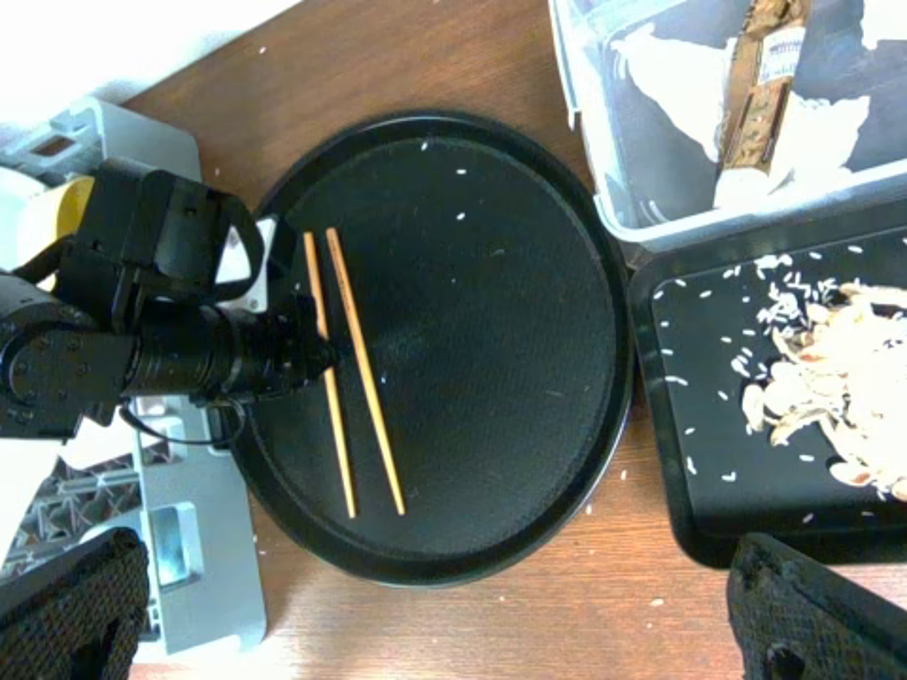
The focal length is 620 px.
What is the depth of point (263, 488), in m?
0.524
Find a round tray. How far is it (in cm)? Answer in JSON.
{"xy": [480, 252], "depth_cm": 46.0}
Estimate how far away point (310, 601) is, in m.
0.514
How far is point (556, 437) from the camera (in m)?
0.427
